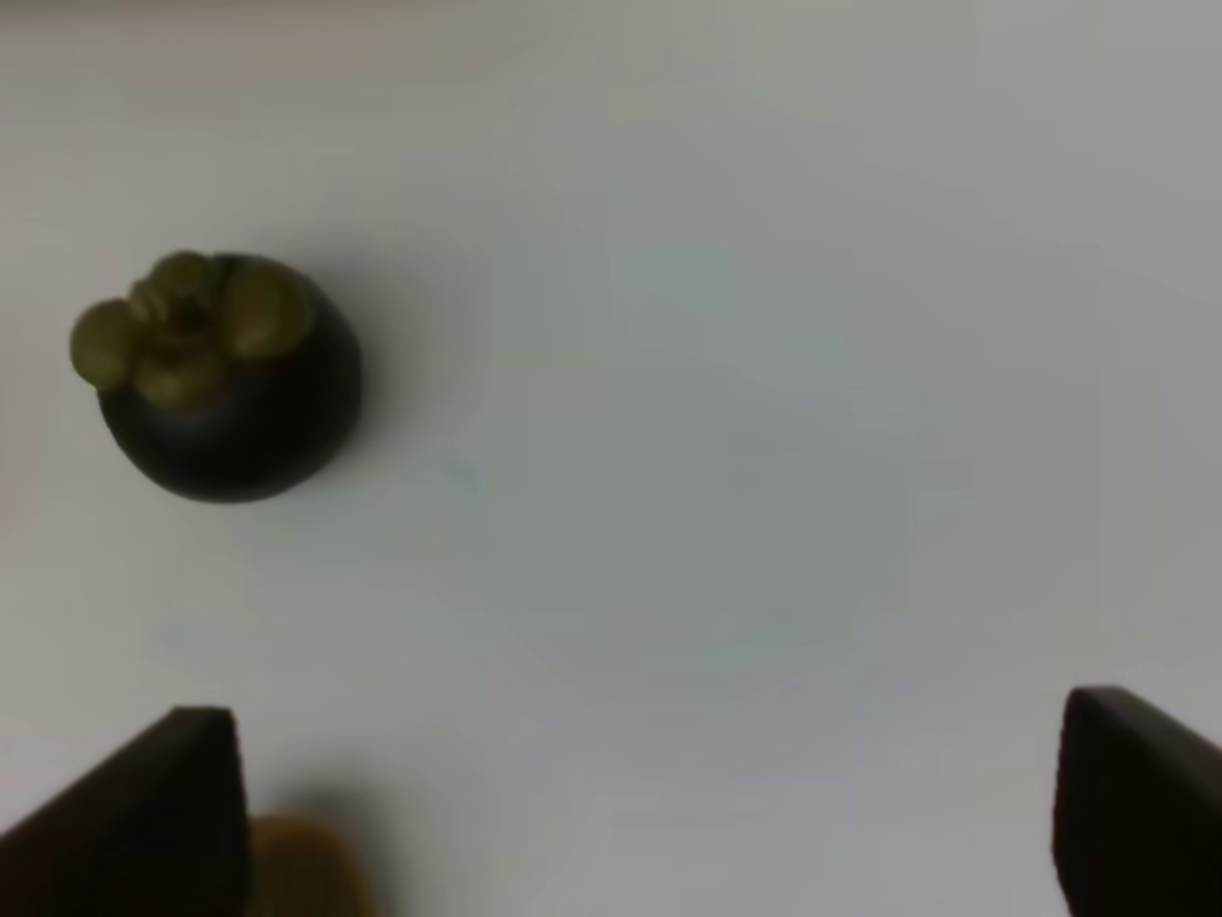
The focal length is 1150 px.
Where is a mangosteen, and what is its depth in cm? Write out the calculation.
Position in the image: (222, 371)
Endpoints: (153, 268), (299, 481)
Size in the image = sqrt((299 - 153)**2 + (481 - 268)**2) = 258 px
True size ~ 5.9 cm
Distance = focal length * true size / size in the image = 1150 * 5.9 / 258 = 26.3 cm
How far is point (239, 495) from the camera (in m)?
0.274
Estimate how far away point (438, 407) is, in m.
0.318
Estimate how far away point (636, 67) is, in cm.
33.1
